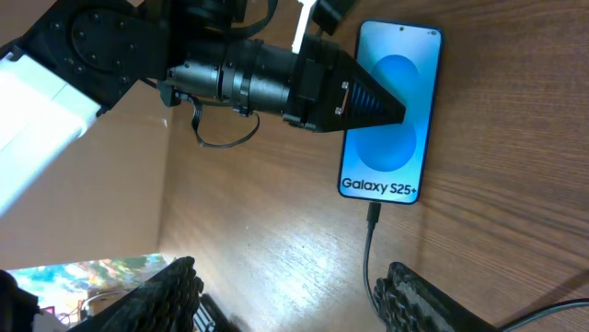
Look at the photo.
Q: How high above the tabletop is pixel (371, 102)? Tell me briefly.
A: Relative to the tabletop, the height of pixel (371, 102) is 6.7 centimeters.
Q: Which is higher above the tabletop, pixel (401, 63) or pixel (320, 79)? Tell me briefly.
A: Of pixel (401, 63) and pixel (320, 79), pixel (320, 79) is higher.
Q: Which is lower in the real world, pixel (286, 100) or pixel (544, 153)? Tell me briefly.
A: The one that's lower is pixel (544, 153).
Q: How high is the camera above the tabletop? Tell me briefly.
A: The camera is 27.0 centimeters above the tabletop.
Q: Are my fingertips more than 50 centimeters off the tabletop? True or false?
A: false
